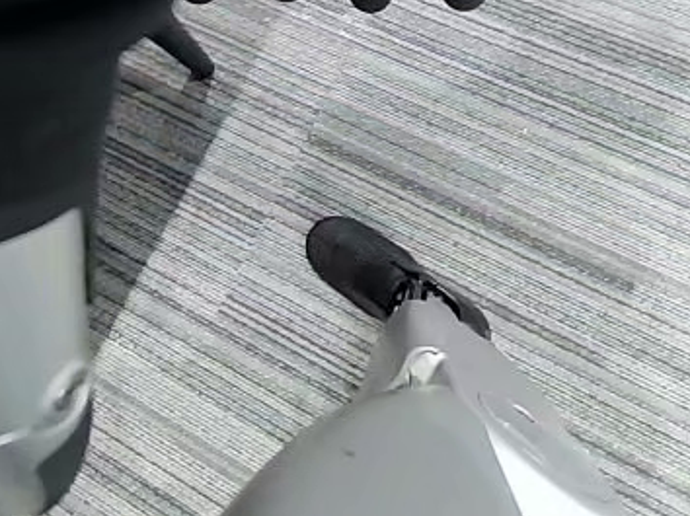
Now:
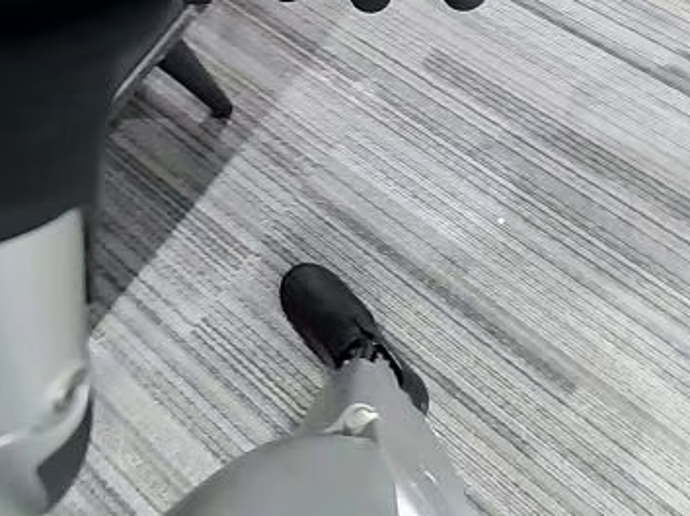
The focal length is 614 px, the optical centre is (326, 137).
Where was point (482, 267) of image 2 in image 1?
[515, 183]
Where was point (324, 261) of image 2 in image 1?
[346, 210]
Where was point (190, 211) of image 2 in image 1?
[189, 185]
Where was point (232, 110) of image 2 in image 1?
[214, 68]
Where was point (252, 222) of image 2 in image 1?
[260, 184]
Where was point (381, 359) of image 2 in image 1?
[432, 296]
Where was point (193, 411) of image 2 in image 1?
[237, 394]
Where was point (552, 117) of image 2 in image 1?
[559, 13]
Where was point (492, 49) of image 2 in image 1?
out of view
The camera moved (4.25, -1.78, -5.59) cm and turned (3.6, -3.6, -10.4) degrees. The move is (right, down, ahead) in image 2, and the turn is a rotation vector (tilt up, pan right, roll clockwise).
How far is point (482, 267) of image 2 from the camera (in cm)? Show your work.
Match in image 1: (515, 183)
Lens distortion: small
Without the rotation = (515, 183) rotated by (-3.6, 3.6, 10.4) degrees = (544, 261)
Parallax in x = 544 - 482 = 62 px
Pixels from centre = 544 - 326 = 218 px
Depth = (focal length · move right - pixels from centre · move ahead) / parallax = (614 · 4.25 - 218 · (-5.59)) / 62 = (2609.5 - (-1218.62)) / 62 = 3828.12 / 62 = 61.7 cm
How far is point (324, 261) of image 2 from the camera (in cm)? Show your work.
Match in image 1: (346, 210)
Lens distortion: small
Without the rotation = (346, 210) rotated by (-3.6, 3.6, 10.4) degrees = (368, 256)
Parallax in x = 368 - 324 = 44 px
Pixels from centre = 368 - 326 = 42 px
Depth = (focal length · move right - pixels from centre · move ahead) / parallax = (614 · 4.25 - 42 · (-5.59)) / 44 = (2609.5 - (-234.78)) / 44 = 2844.28 / 44 = 64.6 cm
